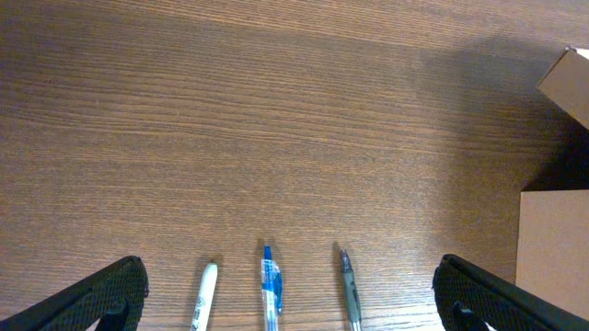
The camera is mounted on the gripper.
- Check whether the blue pen at (x=271, y=271) sits less than 0.3 metres away from the jaw tips. Answer yes or no.
- yes
- Looking at the image, how far left or right of the fingertips is the white marker at (x=209, y=275)? Round it.
- left by 0.07 metres
- What's the camera's distance to the white marker at (x=209, y=275)? Round it.
- around 0.23 metres
- In the tool frame, where vertically is the white marker at (x=209, y=275) compared with the gripper's line of pointing? Round it.
- down by 0.11 metres
